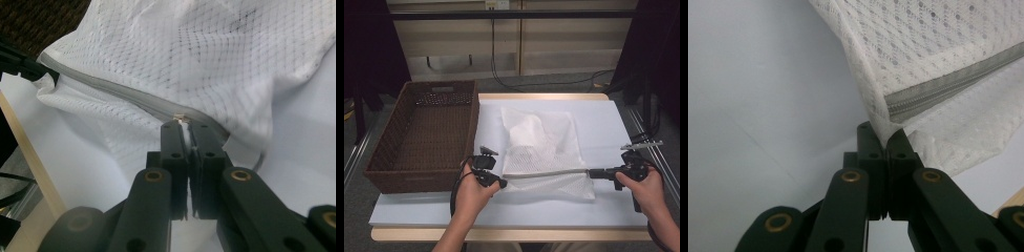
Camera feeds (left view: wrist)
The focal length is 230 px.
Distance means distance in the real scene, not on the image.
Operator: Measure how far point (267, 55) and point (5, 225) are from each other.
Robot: 652 mm
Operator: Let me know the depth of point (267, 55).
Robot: 179 mm
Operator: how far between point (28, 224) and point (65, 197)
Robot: 255 mm
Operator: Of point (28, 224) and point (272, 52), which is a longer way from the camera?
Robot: point (28, 224)
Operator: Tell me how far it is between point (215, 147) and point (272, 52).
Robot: 128 mm
